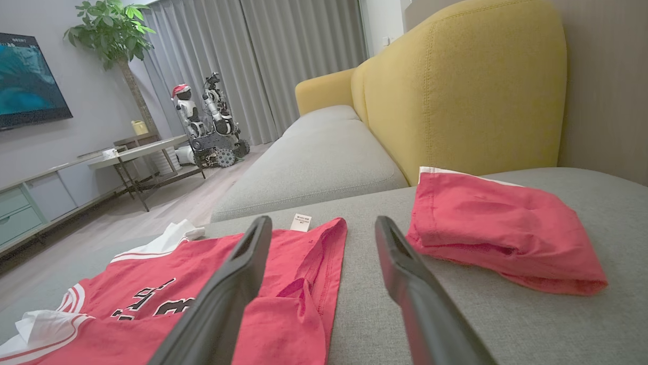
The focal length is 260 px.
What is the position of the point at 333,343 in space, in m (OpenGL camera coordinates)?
(0.009, -0.142, -0.221)

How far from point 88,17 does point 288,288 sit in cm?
356.1

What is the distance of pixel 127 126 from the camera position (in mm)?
2882

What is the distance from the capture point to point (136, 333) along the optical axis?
258 millimetres

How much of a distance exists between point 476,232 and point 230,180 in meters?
2.335

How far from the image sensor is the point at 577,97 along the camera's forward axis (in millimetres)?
522

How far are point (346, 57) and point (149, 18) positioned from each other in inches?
100.30

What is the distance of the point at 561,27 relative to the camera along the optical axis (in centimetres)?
50.0

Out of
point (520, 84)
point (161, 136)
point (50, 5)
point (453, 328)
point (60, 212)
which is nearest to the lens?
point (453, 328)

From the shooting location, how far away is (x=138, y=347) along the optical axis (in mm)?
248

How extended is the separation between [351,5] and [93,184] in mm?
3320

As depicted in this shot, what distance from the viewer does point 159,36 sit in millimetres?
3434

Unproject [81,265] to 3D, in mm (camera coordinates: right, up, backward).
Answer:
(-485, -165, -494)

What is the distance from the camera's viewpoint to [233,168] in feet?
9.036

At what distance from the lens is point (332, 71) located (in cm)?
353.2

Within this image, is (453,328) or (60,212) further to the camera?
(60,212)

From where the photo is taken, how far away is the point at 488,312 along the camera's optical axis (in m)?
0.217

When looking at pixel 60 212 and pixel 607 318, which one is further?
pixel 60 212

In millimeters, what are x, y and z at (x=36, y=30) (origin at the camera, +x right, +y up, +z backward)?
(-2415, 1287, -2119)

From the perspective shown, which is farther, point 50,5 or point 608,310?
point 50,5

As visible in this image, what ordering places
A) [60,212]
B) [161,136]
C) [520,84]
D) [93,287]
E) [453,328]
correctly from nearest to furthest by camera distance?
[453,328] → [93,287] → [520,84] → [60,212] → [161,136]

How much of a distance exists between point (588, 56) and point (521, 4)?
0.517 feet

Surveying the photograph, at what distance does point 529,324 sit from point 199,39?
417.5 centimetres
